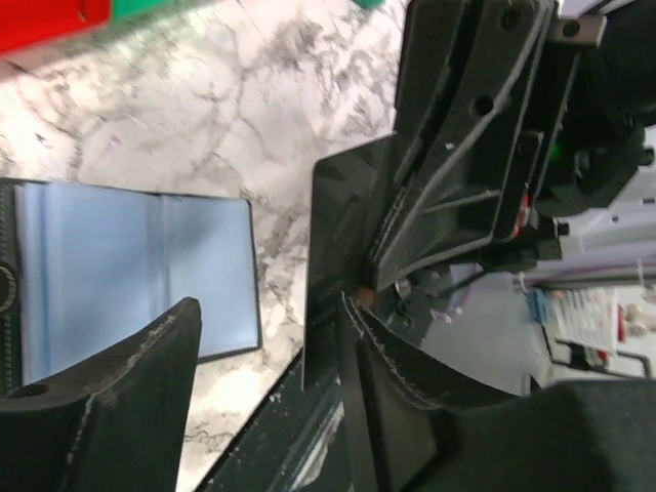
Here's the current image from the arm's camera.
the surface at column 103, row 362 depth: 85 mm.
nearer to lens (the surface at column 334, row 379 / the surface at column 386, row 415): The surface at column 386, row 415.
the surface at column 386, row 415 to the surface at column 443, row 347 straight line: 497 mm.
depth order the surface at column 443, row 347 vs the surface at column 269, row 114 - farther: The surface at column 443, row 347.
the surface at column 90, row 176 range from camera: 224 mm.
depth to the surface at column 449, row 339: 564 mm.
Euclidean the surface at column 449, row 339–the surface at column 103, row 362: 525 mm.
